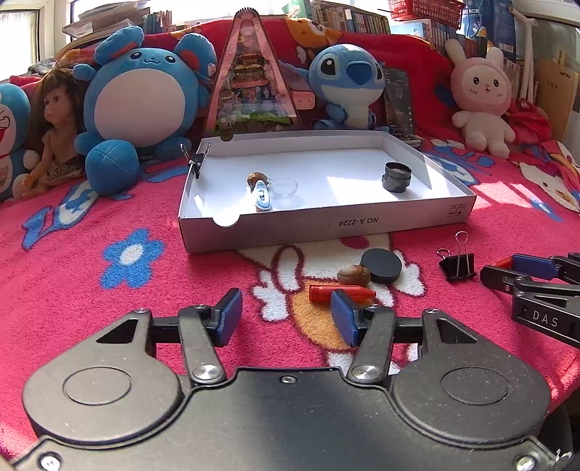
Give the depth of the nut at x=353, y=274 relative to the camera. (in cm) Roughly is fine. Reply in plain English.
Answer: About 18 cm.
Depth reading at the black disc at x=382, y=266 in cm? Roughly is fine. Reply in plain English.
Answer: The black disc at x=382, y=266 sits about 20 cm away.
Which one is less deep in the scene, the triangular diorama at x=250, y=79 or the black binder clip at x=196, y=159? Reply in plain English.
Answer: It looks like the black binder clip is nearer.
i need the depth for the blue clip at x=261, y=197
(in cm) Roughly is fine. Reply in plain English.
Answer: Approximately 27 cm.
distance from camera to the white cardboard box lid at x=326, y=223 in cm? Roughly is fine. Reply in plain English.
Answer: 22 cm.
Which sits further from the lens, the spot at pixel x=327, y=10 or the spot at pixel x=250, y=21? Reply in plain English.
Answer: The spot at pixel x=327, y=10.
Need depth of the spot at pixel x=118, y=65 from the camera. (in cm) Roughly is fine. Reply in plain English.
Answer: It's about 30 cm away.
